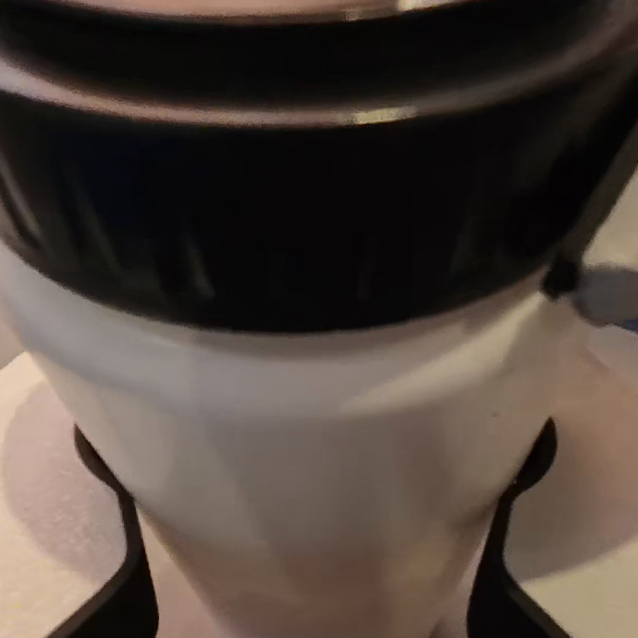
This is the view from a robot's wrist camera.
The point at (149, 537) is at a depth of 0.231 meters.
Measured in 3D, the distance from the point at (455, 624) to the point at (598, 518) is 0.147 meters.
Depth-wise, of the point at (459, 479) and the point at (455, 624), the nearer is the point at (459, 479).
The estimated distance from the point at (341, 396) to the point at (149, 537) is 0.210 meters.
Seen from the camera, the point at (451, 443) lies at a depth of 0.059 meters.
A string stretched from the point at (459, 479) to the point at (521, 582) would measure 0.015 meters.
